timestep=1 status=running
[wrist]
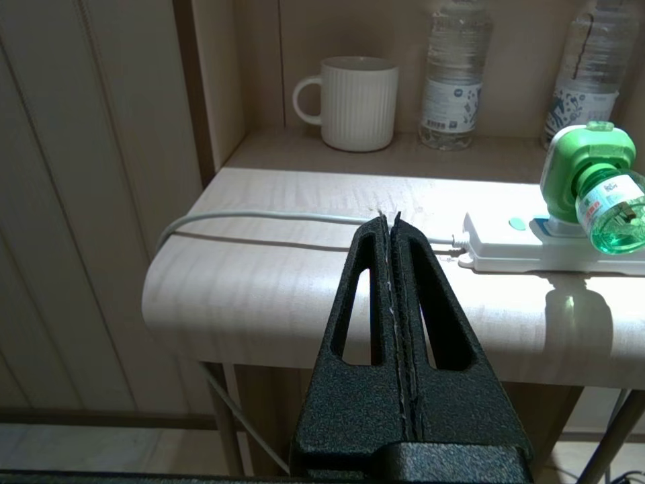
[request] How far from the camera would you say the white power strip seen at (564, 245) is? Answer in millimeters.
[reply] 281 millimetres
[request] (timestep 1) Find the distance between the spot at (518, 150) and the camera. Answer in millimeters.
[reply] 483 millimetres
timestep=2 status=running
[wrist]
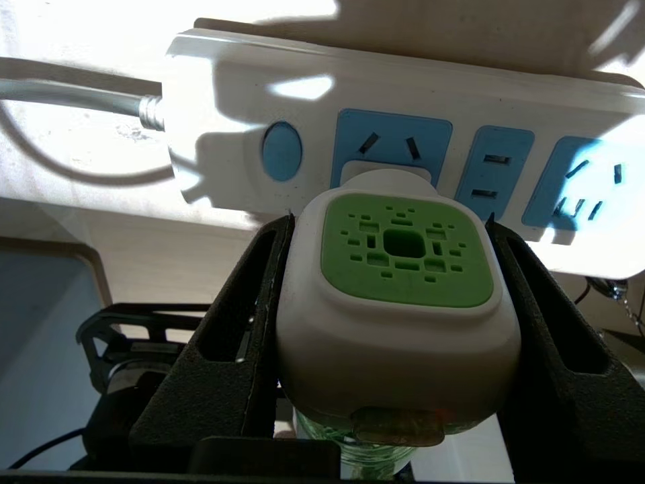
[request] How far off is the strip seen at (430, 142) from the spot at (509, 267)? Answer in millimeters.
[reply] 61 millimetres
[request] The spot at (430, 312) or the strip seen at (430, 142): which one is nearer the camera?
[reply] The spot at (430, 312)
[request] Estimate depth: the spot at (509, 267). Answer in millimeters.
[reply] 93 millimetres
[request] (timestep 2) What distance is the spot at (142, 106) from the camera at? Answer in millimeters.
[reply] 156 millimetres
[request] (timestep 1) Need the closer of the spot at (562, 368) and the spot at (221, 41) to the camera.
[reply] The spot at (562, 368)
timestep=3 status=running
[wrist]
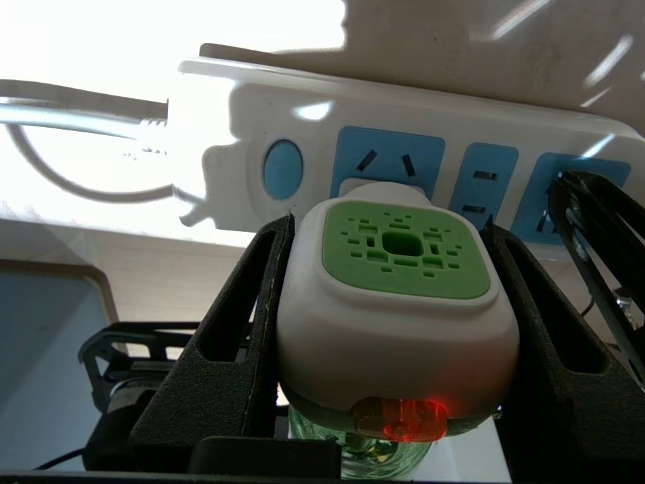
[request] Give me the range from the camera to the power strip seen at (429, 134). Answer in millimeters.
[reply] 151 millimetres
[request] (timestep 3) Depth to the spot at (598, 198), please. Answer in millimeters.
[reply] 140 millimetres
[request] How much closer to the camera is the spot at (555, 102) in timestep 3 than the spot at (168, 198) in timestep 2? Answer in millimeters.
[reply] 29 millimetres
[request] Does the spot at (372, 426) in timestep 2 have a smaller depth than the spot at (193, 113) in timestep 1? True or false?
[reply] True
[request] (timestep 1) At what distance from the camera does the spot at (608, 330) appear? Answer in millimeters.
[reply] 260 millimetres
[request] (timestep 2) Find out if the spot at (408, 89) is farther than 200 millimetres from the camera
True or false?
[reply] False
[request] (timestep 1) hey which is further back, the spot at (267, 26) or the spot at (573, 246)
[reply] The spot at (267, 26)
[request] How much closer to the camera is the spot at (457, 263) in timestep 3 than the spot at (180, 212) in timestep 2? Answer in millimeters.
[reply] 106 millimetres
